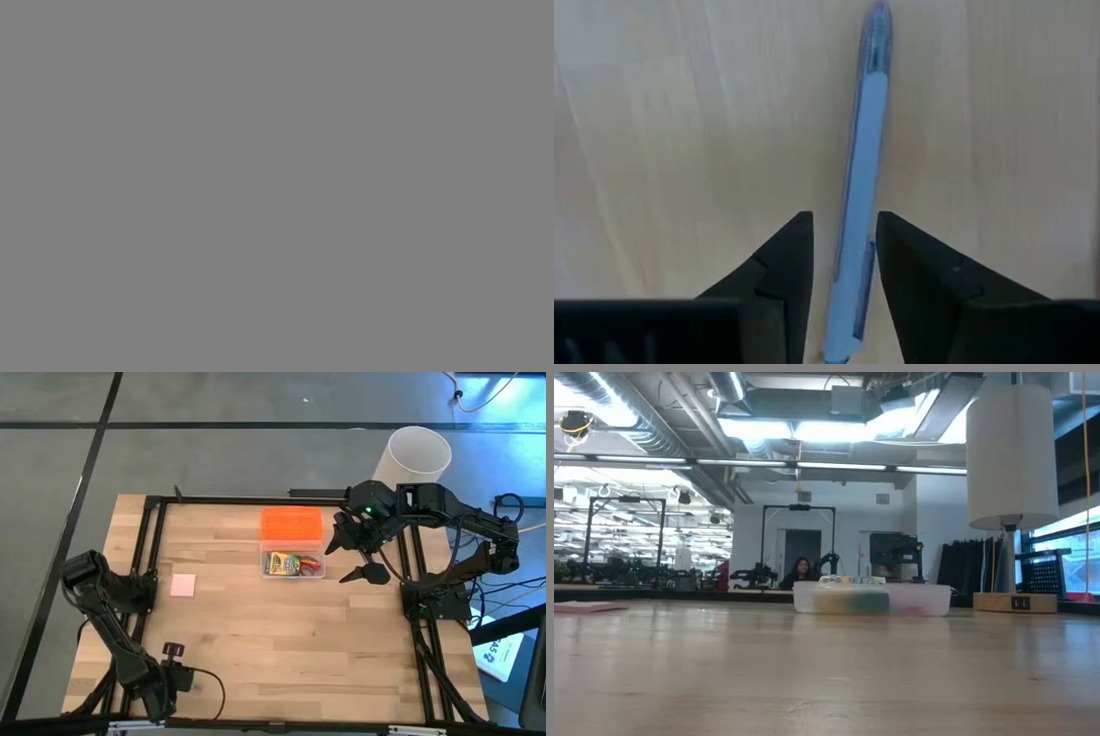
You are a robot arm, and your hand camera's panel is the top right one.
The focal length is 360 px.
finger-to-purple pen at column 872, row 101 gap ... 4.6 centimetres
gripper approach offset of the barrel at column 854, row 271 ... 1.9 centimetres
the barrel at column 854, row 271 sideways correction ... 0.7 centimetres to the right
